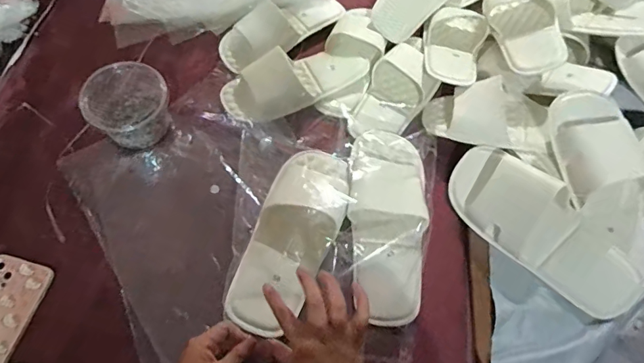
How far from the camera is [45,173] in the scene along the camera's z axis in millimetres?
626

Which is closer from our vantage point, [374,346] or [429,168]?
[374,346]

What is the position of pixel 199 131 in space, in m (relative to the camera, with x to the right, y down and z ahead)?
(-0.184, -0.076, 0.672)

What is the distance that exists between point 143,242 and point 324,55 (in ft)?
1.303

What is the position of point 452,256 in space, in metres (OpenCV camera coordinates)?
(0.179, 0.102, 0.613)

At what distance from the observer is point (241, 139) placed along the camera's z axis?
0.649 metres

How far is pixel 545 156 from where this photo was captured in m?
0.622

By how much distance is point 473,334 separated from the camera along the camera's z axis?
573 mm

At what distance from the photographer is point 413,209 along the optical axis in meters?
0.611

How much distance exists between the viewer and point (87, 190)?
0.626 metres

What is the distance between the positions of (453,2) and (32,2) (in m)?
0.707

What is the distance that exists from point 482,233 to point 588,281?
14.1cm

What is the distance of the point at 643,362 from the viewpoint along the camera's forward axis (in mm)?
560

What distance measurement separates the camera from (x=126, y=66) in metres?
0.625

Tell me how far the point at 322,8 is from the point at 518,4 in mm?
319

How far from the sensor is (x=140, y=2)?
0.726 metres

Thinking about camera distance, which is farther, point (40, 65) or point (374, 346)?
point (40, 65)

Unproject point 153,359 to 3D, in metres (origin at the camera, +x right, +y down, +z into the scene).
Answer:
(-0.203, 0.215, 0.540)

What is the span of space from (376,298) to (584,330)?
0.263 metres

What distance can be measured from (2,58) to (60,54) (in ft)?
0.265

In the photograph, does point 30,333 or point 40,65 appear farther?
point 40,65

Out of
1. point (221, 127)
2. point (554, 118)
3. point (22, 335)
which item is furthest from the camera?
point (221, 127)

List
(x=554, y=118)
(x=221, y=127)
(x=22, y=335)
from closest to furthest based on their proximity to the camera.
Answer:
(x=22, y=335) < (x=554, y=118) < (x=221, y=127)
